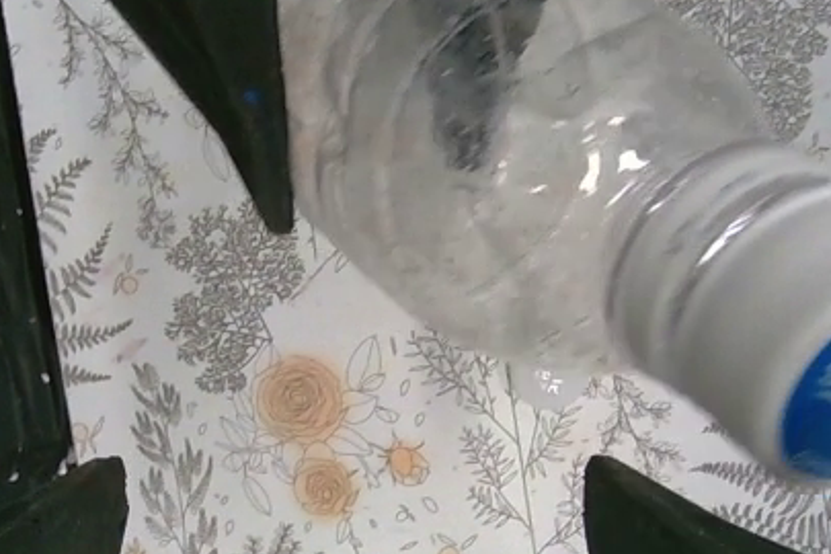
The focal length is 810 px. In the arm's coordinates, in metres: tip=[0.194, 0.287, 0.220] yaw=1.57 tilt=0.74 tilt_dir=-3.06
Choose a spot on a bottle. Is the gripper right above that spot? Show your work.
Bottle: at (544, 163)
Where the gripper would land: (395, 351)
Gap right in the picture ~ 0.028 m
Gap up in the picture ~ 0.052 m
Picture right, in the arm's axes = (cos(yaw), sin(yaw)) = (cos(1.57), sin(1.57)) = (0.001, 1.000)
Picture up, in the arm's axes = (-sin(yaw), cos(yaw)) = (-1.000, 0.001)
Move = gap right * picture right + gap up * picture up = 0.028 * (0.001, 1.000) + 0.052 * (-1.000, 0.001) = (-0.052, 0.028) m
New position = tip + move = (0.194, 0.287) + (-0.052, 0.028) = (0.142, 0.315) m
Distance to move = sqrt((-0.052)**2 + 0.028**2) = 0.059 m
Lined up (within 0.02 m)? 0.059 >= 0.02, so no
